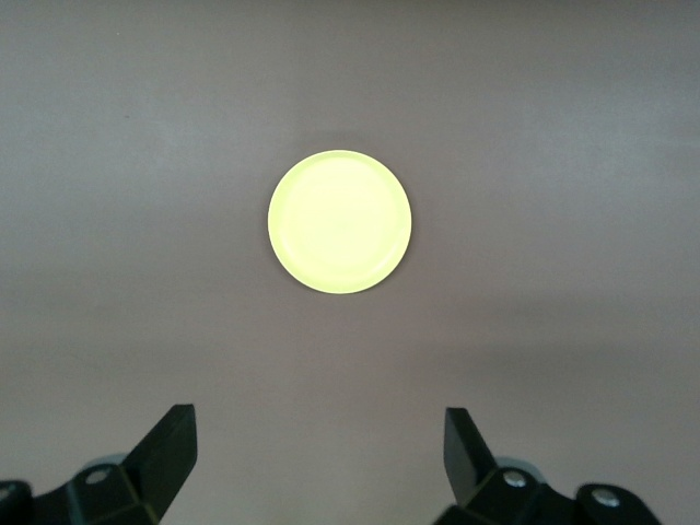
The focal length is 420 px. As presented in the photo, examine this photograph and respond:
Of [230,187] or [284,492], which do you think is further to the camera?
[284,492]

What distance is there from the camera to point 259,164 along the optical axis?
0.553m

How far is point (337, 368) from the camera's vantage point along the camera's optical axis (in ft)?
1.911

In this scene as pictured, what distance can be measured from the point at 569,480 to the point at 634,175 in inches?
16.81

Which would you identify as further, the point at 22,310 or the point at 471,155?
the point at 22,310

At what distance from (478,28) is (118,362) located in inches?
25.76

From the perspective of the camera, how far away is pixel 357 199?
551 mm

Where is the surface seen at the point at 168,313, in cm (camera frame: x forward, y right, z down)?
(58.0, -25.3, 6.8)

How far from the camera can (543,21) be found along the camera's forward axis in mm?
523

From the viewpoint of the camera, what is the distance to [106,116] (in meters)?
0.549

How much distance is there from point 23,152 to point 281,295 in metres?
0.392

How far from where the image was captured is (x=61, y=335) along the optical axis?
1.926 feet

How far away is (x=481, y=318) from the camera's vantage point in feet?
1.871

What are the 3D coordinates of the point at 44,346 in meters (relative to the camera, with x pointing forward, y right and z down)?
(0.590, -0.434, 0.115)

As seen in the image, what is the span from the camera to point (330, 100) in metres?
0.541

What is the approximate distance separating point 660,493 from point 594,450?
11.3 cm

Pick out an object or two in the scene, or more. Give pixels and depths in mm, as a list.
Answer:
- yellow plate (340, 222): 556 mm

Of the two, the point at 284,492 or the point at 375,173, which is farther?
the point at 284,492
